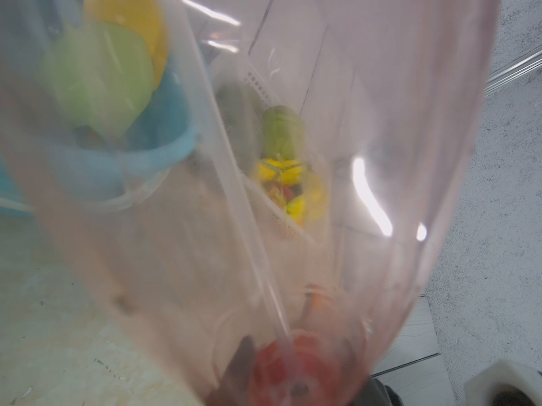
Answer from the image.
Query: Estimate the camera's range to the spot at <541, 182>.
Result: The camera is separated from the spot at <541, 182> by 47.4 centimetres.
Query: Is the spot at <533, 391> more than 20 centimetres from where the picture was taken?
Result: No.
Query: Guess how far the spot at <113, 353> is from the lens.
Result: The camera sees the spot at <113, 353> at a depth of 25.8 centimetres.
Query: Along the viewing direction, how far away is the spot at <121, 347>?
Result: The spot at <121, 347> appears at a camera distance of 26.4 centimetres.
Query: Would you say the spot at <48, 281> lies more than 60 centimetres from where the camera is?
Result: No.
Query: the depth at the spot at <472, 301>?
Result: The distance between the lens and the spot at <472, 301> is 54.2 centimetres.
